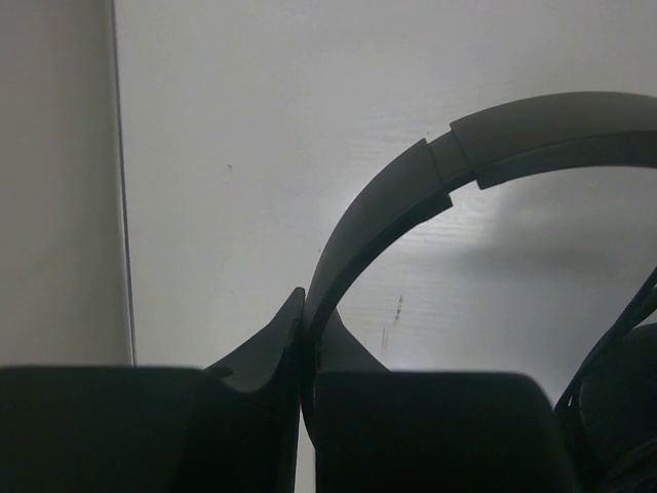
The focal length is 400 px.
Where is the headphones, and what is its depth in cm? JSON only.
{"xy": [606, 411], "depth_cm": 14.1}
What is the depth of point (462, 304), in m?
0.281
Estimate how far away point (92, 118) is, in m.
0.464
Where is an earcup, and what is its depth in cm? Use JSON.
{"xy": [619, 387], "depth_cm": 14.3}
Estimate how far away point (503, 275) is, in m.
0.266
